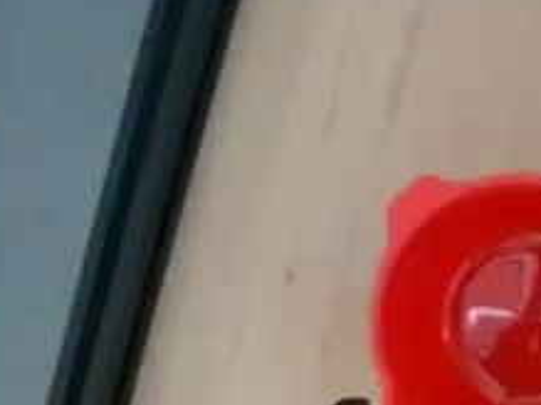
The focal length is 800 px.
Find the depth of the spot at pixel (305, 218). ~26.0 cm.
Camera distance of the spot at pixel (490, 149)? ~23.6 cm.
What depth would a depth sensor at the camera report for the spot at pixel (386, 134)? ~25.1 cm.
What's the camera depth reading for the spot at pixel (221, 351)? ~26.9 cm.
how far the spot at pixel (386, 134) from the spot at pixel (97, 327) ~11.4 cm.
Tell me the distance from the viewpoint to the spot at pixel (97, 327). ~27.3 cm.
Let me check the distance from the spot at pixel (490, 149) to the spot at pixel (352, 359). ~7.8 cm.
